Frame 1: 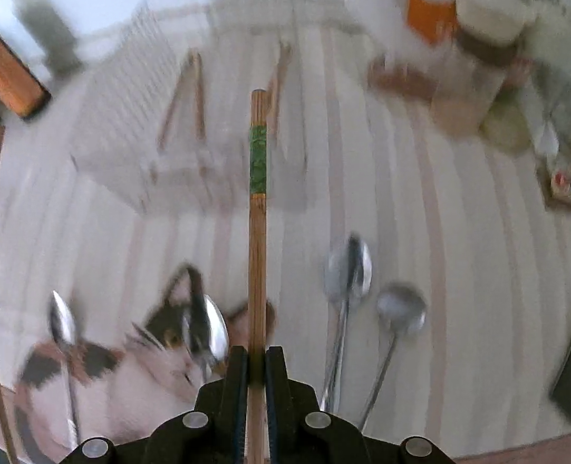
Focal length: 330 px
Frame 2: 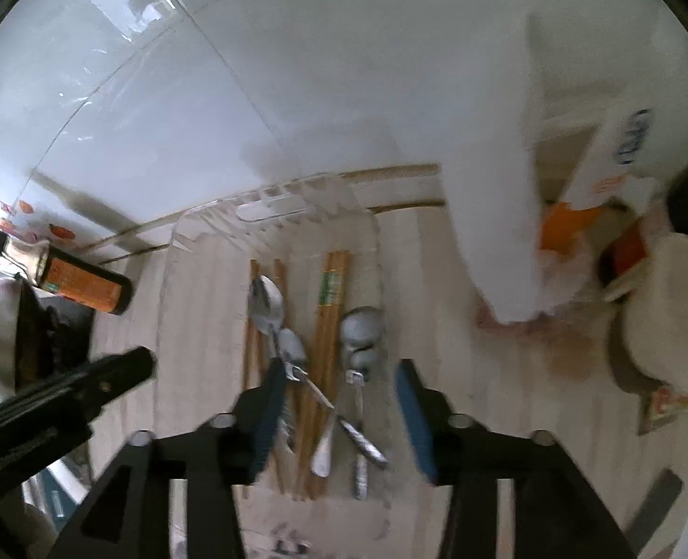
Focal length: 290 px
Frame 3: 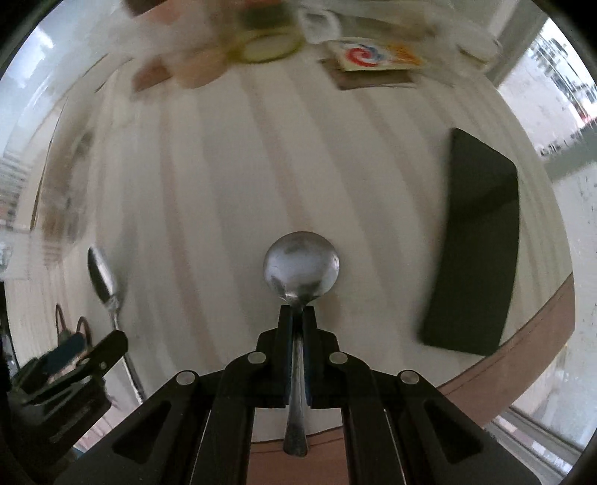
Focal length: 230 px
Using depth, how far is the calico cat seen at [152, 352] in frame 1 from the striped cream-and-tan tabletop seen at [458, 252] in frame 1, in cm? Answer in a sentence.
The striped cream-and-tan tabletop seen at [458, 252] in frame 1 lies at a distance from the calico cat seen at [152, 352] in frame 1 of about 27.2 centimetres.
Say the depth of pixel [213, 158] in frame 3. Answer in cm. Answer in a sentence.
The camera sees pixel [213, 158] in frame 3 at a depth of 14.7 centimetres.
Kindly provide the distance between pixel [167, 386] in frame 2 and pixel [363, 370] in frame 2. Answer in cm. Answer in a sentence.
The estimated distance from pixel [363, 370] in frame 2 to pixel [167, 386] in frame 2 is 24.4 centimetres.
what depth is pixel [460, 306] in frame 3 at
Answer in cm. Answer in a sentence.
The camera is separated from pixel [460, 306] in frame 3 by 11.4 centimetres.
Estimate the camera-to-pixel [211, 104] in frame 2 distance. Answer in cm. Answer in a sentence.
Pixel [211, 104] in frame 2 is at a depth of 16.6 centimetres.
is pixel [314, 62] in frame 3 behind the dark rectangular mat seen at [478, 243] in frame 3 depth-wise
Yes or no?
Yes
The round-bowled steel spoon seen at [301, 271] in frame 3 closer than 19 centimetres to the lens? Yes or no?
Yes
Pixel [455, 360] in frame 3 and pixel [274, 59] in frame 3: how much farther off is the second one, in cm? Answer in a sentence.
Subtracting the depth of pixel [455, 360] in frame 3 from that of pixel [274, 59] in frame 3 gives 3.9 centimetres.
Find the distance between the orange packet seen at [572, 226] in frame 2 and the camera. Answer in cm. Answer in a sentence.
The distance from the camera to the orange packet seen at [572, 226] in frame 2 is 15.1 centimetres.
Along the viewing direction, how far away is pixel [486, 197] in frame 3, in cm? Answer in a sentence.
The z-distance from the camera to pixel [486, 197] in frame 3 is 11.8 centimetres.
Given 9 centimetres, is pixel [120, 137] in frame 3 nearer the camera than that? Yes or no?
No
